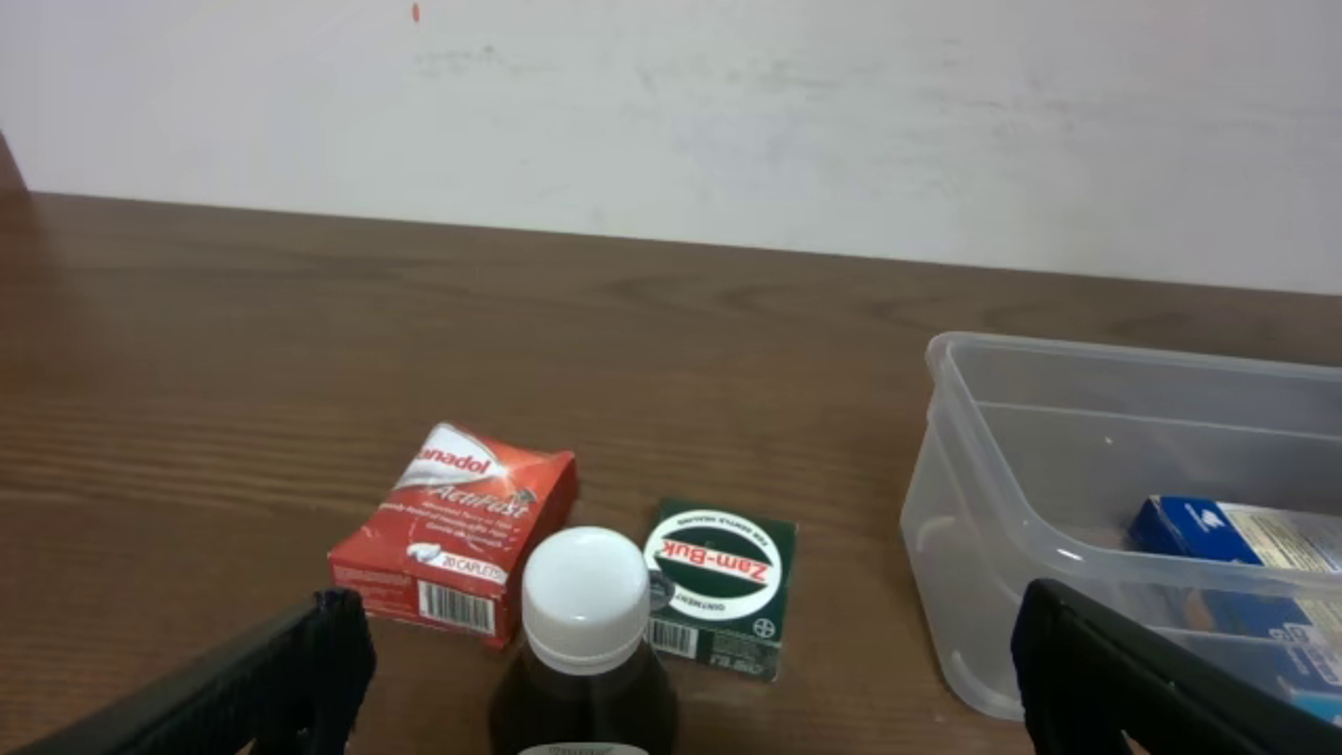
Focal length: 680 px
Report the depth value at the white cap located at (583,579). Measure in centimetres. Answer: 16 centimetres
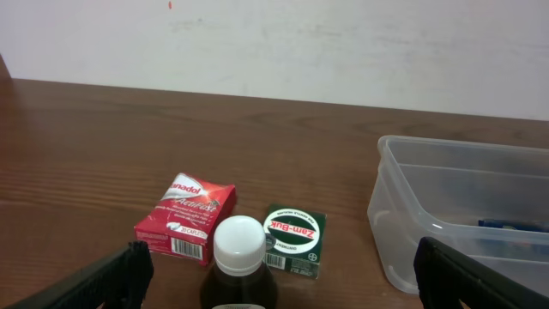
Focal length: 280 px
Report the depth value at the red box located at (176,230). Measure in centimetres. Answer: 25 centimetres
